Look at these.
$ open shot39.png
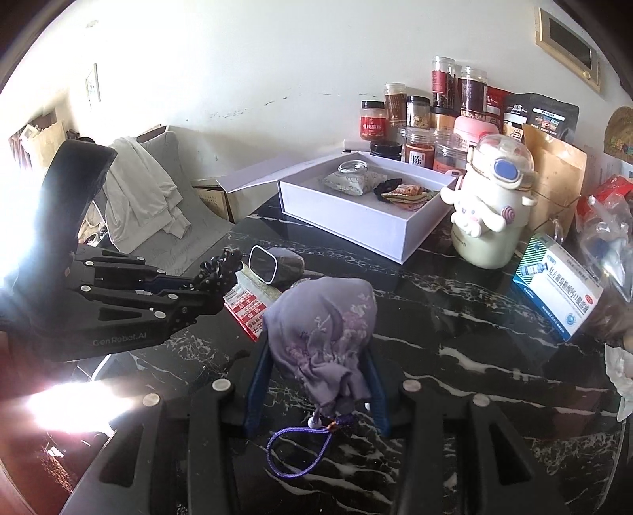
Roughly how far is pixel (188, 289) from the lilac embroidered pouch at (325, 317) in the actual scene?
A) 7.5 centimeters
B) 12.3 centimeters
B) 12.3 centimeters
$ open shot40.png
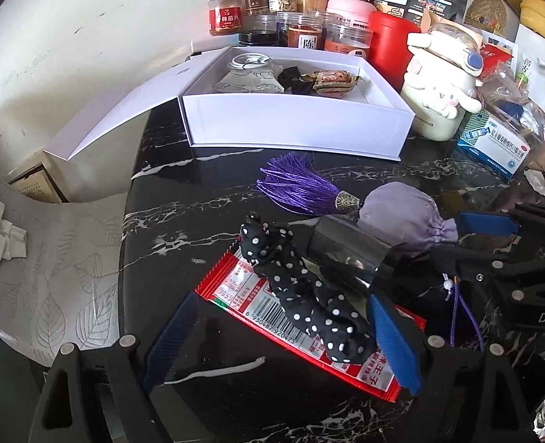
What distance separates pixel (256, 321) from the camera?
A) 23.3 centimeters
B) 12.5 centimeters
B) 12.5 centimeters
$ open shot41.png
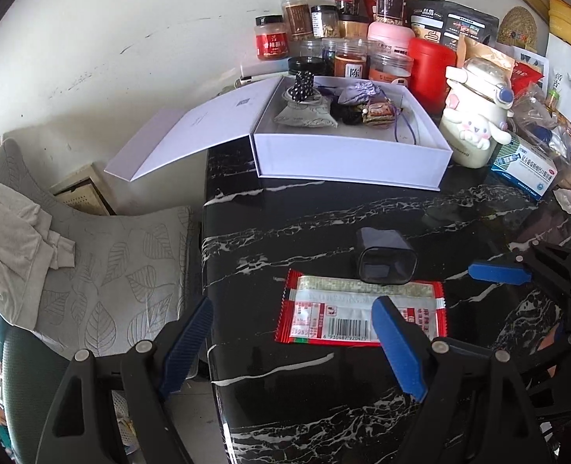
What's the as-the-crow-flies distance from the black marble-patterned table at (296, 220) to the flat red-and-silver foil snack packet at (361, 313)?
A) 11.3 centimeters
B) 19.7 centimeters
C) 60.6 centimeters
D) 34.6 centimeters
A) 11.3 centimeters
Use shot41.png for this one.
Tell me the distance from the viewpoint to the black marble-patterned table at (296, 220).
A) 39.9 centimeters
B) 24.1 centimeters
B) 24.1 centimeters
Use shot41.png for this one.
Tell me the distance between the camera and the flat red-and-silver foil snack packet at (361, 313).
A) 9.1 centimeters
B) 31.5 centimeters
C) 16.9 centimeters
C) 16.9 centimeters
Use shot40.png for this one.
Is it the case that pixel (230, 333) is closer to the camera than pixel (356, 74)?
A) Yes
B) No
A) Yes
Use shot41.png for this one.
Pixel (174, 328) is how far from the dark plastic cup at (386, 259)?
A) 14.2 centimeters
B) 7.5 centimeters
A) 14.2 centimeters
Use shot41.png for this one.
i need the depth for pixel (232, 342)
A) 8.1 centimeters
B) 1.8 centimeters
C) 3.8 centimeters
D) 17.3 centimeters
D) 17.3 centimeters
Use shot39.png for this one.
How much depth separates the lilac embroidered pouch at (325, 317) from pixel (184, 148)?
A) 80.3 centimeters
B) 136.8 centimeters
A) 80.3 centimeters
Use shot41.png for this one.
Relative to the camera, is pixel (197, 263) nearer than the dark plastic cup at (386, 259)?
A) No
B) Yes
A) No
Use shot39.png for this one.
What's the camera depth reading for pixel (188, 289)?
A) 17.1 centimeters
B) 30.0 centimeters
A) 17.1 centimeters
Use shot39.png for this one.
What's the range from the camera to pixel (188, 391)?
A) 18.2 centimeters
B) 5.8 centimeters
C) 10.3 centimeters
A) 18.2 centimeters
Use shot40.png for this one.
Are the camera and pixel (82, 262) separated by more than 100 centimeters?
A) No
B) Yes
A) No
